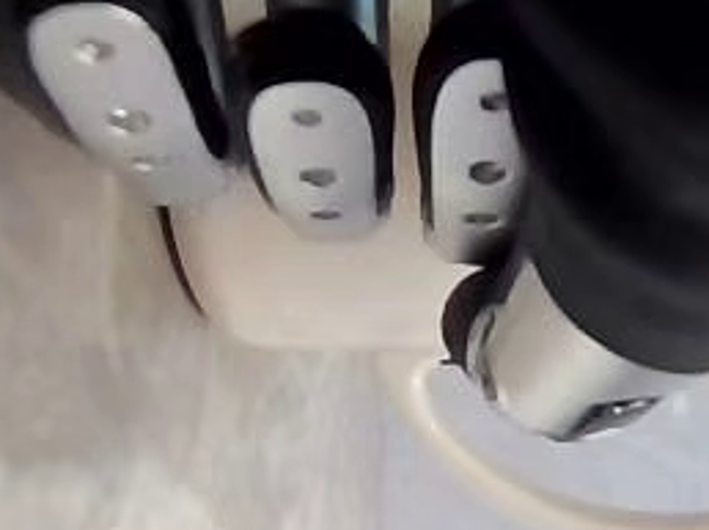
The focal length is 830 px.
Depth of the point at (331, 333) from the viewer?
The depth is 162 millimeters.

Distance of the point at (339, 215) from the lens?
That's 114 millimeters.

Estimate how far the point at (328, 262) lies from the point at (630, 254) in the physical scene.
82 millimeters or so.

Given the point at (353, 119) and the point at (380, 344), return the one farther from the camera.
It's the point at (380, 344).

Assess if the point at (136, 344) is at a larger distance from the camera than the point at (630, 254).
yes

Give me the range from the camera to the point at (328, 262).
Looks like 148 millimeters.

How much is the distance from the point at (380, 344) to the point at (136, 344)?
My estimate is 47 millimeters.

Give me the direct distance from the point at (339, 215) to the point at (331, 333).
Roughly 52 millimeters.

